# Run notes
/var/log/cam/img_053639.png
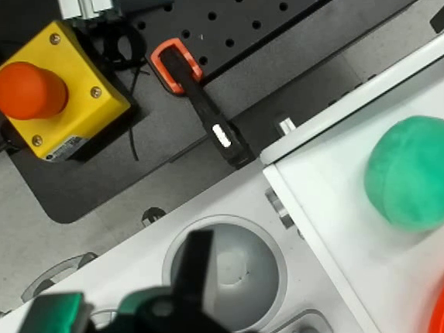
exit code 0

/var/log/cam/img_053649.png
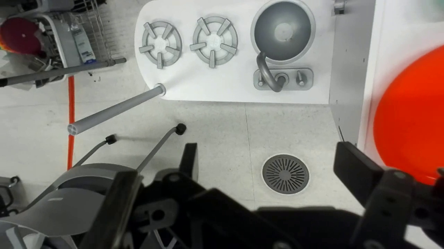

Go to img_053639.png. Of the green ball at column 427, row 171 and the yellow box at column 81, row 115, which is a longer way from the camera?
the yellow box

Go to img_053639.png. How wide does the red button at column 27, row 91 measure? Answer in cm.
about 4.1 centimeters

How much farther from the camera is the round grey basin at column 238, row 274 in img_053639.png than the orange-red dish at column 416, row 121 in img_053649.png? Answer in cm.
48.6 centimeters

